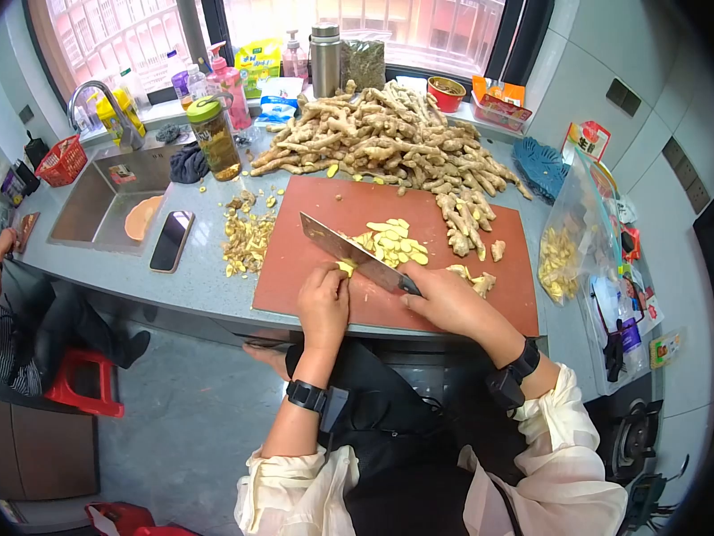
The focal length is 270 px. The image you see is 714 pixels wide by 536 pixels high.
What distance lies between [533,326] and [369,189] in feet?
1.419

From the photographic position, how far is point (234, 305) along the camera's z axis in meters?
0.444

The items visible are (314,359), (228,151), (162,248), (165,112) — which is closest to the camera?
(314,359)

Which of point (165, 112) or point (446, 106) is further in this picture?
point (165, 112)

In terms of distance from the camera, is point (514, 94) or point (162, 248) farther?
point (514, 94)

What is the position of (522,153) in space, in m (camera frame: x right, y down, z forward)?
(0.512, -0.342, 0.669)

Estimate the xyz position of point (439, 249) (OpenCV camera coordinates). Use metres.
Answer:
(0.154, -0.034, 0.497)

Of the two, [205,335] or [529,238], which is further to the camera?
[205,335]

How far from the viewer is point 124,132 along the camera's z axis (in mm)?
539

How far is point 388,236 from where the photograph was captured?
0.498 metres

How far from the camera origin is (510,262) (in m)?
0.496

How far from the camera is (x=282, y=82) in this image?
2.106 ft

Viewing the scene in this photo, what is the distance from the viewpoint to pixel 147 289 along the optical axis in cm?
44.3

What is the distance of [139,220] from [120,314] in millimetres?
731

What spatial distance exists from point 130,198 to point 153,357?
831 mm

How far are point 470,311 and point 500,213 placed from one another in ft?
1.151

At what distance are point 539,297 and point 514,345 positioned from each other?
0.272 m

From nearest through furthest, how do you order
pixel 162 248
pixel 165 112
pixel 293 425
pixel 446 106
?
pixel 293 425
pixel 162 248
pixel 446 106
pixel 165 112

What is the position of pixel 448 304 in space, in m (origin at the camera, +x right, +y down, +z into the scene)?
(0.110, 0.044, 0.314)

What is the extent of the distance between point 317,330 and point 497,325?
0.805 ft

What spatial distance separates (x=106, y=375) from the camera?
884 millimetres

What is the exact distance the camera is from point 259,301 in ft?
1.453

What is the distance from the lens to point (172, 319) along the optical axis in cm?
112.7
